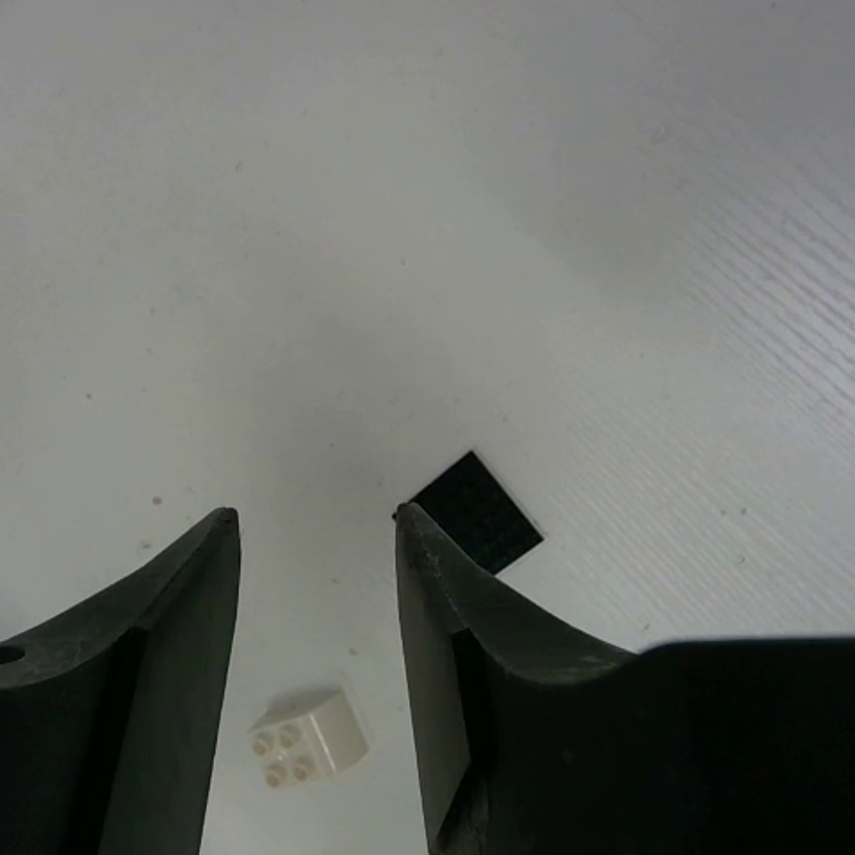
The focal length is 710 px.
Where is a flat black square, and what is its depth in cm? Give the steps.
Pixel: (476, 512)
Edge pixels: (441, 474), (512, 563)
Span in the image = √((512 − 441)² + (563 − 474)²) = 114 px
Physical span ≈ 4.8 cm
Distance from the camera = focal length × physical span ÷ span in the image = 710 × 4.8 ÷ 114 = 29.9 cm
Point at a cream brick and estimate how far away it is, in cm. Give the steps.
Pixel: (309, 738)
Edge pixels: (260, 758), (354, 717)
Span in the image = √((354 − 260)² + (758 − 717)²) = 103 px
Physical span ≈ 5.0 cm
Distance from the camera = focal length × physical span ÷ span in the image = 710 × 5.0 ÷ 103 = 34.5 cm
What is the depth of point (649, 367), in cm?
27.1
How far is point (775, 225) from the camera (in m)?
0.25
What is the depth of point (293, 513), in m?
0.34
